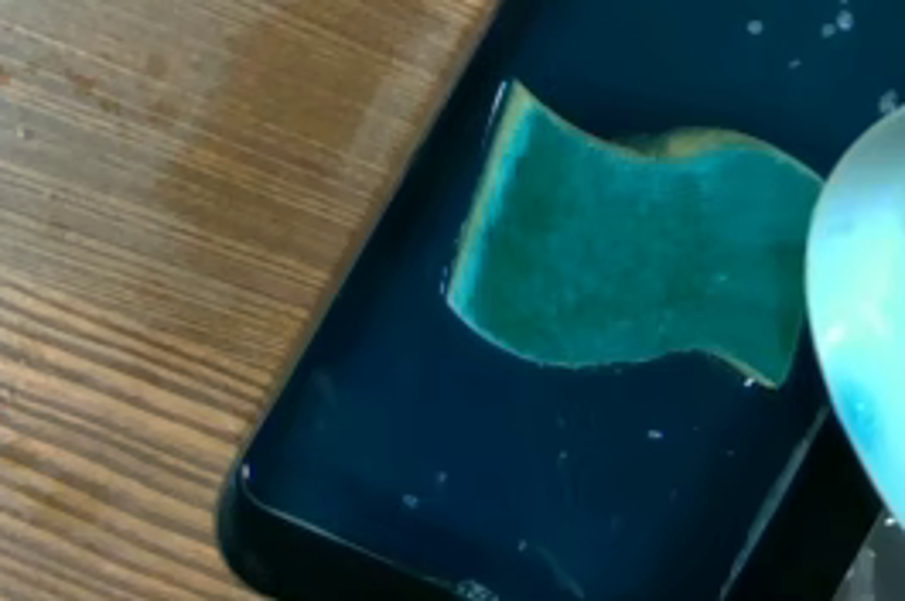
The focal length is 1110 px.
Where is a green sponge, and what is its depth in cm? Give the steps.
Location: (626, 264)
Endpoints: (611, 364), (660, 137)
Apparent span = √((660 - 611)² + (364 - 137)²) = 232 px
Actual span ≈ 6.6 cm
Distance from the camera = focal length × actual span / apparent span = 1110 × 6.6 / 232 = 31.6 cm
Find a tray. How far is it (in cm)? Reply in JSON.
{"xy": [582, 530], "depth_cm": 35.6}
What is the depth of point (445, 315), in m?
0.34
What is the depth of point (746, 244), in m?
0.32
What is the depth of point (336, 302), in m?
0.32
